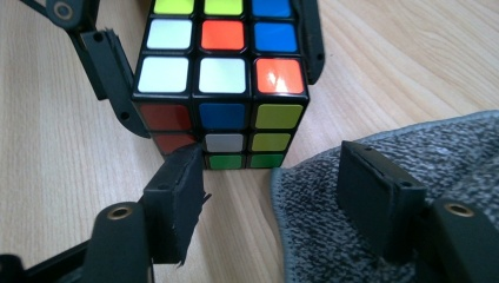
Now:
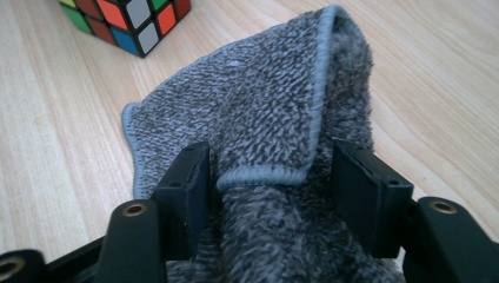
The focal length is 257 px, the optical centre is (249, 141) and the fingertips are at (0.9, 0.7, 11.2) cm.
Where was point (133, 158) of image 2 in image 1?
[281, 237]
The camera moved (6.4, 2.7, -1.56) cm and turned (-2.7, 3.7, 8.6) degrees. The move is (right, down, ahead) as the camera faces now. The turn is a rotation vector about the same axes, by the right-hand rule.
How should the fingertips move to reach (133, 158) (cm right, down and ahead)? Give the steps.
Match in image 1: (281, 237)
Lens distortion: small
Without the rotation = (281, 237) rotated by (2.7, -3.7, -8.6) degrees = (277, 218)
Parallax in x = 277 - 133 = 144 px
Pixels from centre = 277 - 249 = 28 px
Depth = (focal length × move right - pixels from centre × move ahead) / parallax = (257 × 6.4 - 28 × (-1.56)) / 144 = (1644.8 - (-43.68)) / 144 = 1688.48 / 144 = 11.7 cm
Right of the camera = (x - centre x) × depth / focal length = (133 - 249) × 11.7 / 257 = -5.3 cm
Down from the camera = (y - centre y) × depth / focal length = (158 - 141) × 11.7 / 257 = 0.8 cm
From the fingertips = (right, down, depth) - fingertips = (-5.3, 0.8, 11.7) - (0.9, 0.7, 11.2) = (-6.2, 0.1, 0.5) cm
If I closed now, would that point be between the fingertips? no
